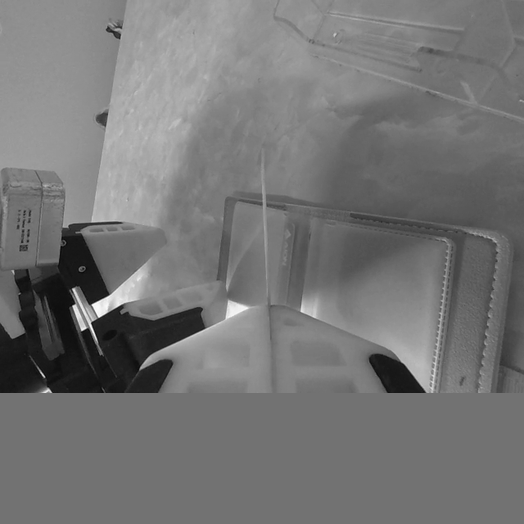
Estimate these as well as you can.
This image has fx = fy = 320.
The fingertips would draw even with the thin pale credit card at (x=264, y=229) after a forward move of 9cm.
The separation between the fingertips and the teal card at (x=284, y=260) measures 8cm.
